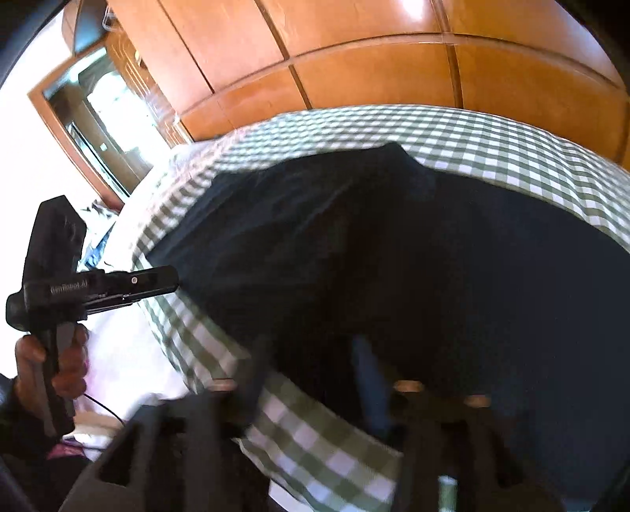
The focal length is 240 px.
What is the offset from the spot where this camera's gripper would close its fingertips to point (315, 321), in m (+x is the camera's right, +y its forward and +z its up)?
(0.002, 0.046, 0.000)

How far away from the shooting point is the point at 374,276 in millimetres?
179

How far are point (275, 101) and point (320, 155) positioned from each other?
49.9cm

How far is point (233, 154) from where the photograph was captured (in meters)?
0.52

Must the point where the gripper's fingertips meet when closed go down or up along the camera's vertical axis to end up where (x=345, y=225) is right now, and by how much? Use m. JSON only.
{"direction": "up", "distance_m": 0.080}

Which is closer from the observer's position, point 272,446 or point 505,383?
point 505,383

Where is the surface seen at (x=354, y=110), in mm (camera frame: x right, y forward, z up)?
(92, 435, 350)

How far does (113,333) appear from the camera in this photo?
1407 mm

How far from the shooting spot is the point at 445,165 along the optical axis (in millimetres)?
237

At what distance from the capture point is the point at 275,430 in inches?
5.47

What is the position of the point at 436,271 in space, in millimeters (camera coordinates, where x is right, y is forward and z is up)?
(91, 161, 0)

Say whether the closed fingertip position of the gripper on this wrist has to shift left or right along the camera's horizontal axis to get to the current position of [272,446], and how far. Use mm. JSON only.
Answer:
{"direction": "left", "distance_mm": 28}

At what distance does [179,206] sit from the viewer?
44.1 cm

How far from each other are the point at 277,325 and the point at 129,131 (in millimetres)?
3982

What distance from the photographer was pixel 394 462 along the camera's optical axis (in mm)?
102

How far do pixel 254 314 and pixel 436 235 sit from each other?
165mm

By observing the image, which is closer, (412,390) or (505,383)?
(412,390)

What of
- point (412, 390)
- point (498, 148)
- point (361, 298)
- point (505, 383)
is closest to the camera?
point (412, 390)

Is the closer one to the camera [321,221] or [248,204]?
[321,221]

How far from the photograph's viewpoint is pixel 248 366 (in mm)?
94

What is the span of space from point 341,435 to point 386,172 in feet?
0.82

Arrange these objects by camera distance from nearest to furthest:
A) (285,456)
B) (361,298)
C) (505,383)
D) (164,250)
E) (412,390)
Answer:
(412,390), (505,383), (285,456), (361,298), (164,250)

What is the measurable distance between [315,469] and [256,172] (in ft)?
1.24

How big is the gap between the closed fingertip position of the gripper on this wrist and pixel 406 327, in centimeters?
6.4

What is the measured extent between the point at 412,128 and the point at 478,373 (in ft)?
1.17

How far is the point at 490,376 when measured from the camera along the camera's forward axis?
0.353 feet

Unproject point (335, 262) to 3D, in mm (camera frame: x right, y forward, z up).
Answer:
(19, 200, 8)
